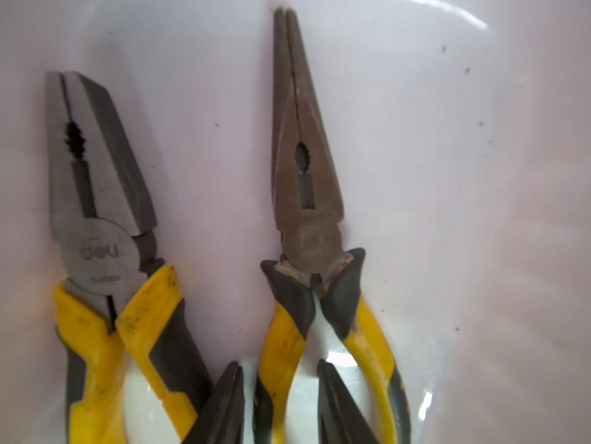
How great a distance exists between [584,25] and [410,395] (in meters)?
0.130

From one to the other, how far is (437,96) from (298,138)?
0.047 metres

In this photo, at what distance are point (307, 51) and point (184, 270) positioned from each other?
3.00 inches

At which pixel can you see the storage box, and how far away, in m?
(517, 192), 0.088 m

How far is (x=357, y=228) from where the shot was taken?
0.086 meters

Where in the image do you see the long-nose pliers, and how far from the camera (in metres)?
[306,173], 0.073 metres

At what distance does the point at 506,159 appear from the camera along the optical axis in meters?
0.086

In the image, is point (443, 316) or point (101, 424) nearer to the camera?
point (101, 424)

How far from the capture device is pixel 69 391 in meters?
0.070

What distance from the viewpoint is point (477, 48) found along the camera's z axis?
3.12 inches

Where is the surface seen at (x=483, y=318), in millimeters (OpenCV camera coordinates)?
(72, 35, 96)

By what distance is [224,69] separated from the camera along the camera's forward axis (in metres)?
0.073

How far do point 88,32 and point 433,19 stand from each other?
98 millimetres

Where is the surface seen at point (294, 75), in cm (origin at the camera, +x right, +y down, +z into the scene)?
(0.0, -3.7, 6.9)

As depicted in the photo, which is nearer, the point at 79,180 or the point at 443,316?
the point at 79,180

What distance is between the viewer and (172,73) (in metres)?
0.072

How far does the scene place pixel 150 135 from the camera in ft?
0.248

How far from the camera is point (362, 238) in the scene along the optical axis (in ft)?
0.285
